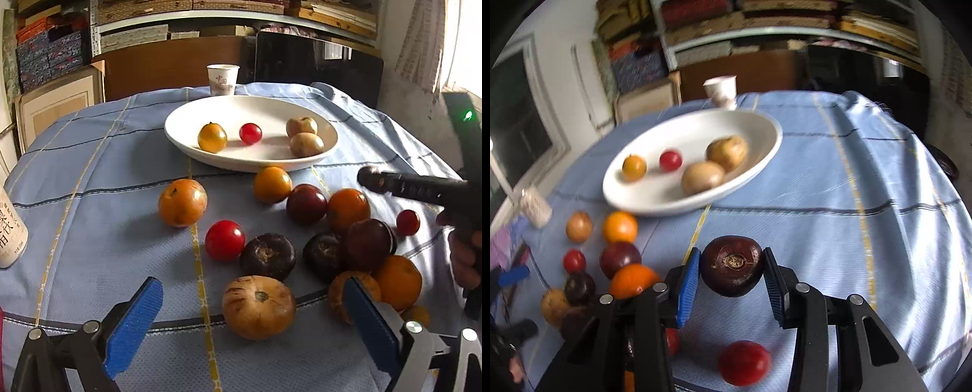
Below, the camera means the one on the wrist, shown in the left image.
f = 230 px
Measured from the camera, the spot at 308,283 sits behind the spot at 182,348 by 4 cm.
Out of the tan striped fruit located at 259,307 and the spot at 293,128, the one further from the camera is the spot at 293,128.
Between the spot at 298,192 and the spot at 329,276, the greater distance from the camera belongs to the spot at 298,192.
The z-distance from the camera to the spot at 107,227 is 20 cm.
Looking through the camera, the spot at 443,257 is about 18 cm away.
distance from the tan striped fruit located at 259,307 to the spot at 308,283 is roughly 6 cm
